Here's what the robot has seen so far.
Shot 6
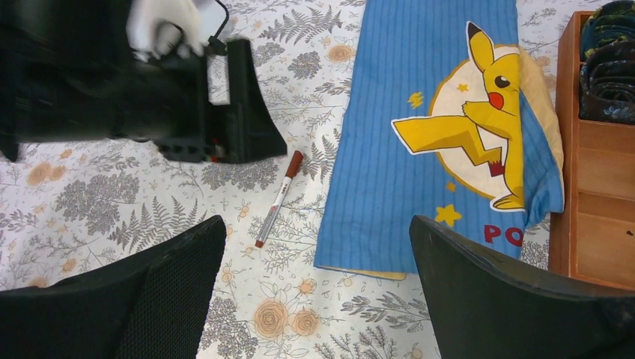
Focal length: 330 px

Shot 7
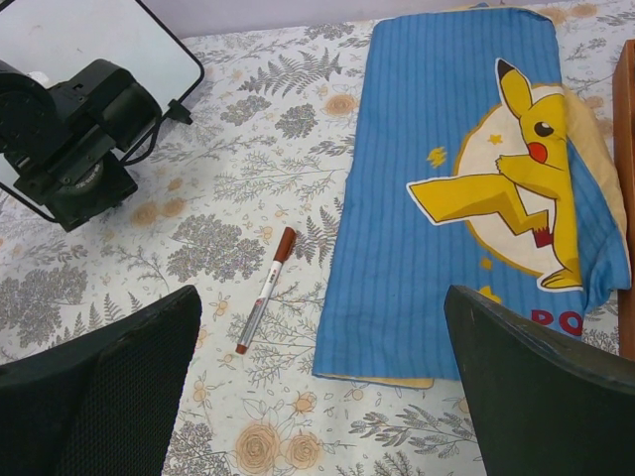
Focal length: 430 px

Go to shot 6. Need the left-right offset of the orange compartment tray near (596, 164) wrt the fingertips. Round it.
12 inches to the right

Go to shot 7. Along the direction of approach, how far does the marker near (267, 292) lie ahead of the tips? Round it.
about 6 inches

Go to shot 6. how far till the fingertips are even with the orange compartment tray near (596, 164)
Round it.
about 7 inches

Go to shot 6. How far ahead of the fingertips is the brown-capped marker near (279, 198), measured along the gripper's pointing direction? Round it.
about 7 inches

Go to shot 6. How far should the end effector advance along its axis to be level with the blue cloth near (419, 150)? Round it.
about 8 inches

